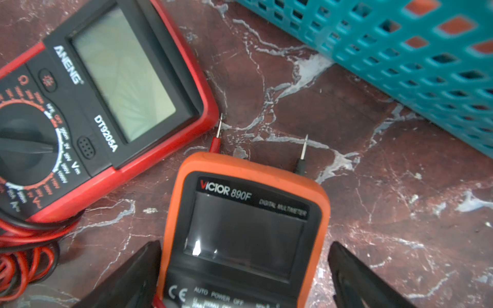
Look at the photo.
For alignment with the teal basket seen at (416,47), would you move the gripper left or right? Answer: right
distance gripper fingertips→the orange meter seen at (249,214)? Answer: 1.0 inches
What's the distance to the teal basket from the camera position? Answer: 2.4 inches
Find the gripper-frame vertical offset from the pointing axis to the teal basket. Answer: 3.6 inches up
